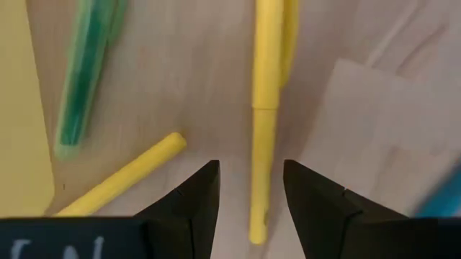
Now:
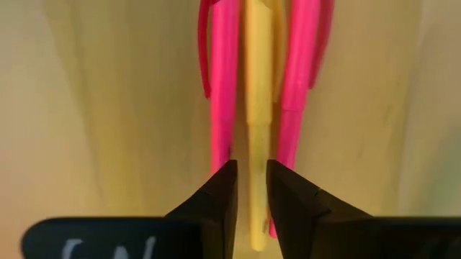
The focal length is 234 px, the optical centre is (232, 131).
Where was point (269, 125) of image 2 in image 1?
moved
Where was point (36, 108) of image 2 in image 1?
out of view
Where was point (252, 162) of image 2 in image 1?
moved
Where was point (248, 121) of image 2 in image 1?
moved
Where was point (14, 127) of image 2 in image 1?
out of view
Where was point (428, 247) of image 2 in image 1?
on the gripper
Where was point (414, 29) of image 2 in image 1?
out of view
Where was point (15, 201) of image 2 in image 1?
out of view
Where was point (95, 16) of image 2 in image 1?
out of view
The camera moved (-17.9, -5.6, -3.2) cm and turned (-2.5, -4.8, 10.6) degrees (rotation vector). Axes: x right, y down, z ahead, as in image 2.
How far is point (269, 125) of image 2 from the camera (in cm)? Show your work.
In image 1: it moved, so can't triangulate
Depth by eye ~ 10.7 cm
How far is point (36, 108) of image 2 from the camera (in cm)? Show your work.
In image 1: out of view, so can't triangulate
Depth by eye ~ 10.9 cm
